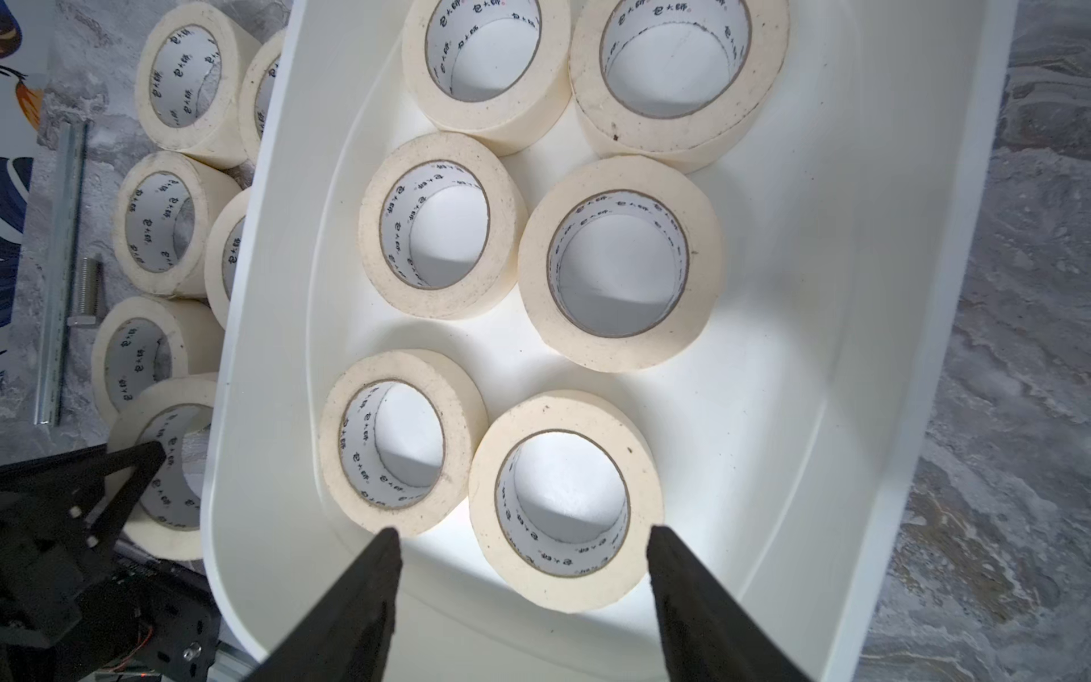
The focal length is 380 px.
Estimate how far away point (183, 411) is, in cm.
29.1
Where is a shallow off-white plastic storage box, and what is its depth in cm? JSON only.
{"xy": [782, 418], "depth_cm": 22.1}
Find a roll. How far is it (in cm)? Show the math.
Pixel: (509, 119)
Edges: (404, 78), (567, 78)
Size in pixels = 567 - 404 = 163 px
Actual size ≈ 11.3 cm
Distance = focal length × actual size / size in pixels = 380 × 11.3 / 163 = 26.3 cm
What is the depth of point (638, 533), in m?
0.218
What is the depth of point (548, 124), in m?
0.266
